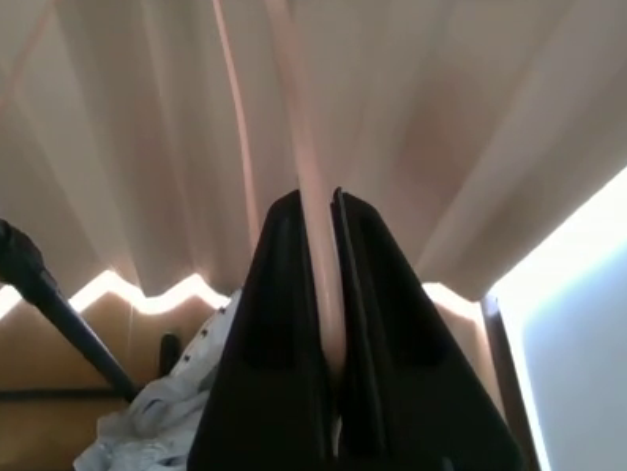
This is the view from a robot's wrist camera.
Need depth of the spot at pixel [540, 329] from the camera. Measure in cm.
about 104.5 cm
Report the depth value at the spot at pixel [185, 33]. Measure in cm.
about 56.2 cm
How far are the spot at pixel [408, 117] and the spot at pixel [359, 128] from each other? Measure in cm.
about 7.4 cm
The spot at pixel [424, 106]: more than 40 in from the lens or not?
no
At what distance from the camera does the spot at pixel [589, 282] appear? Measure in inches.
about 35.6 in
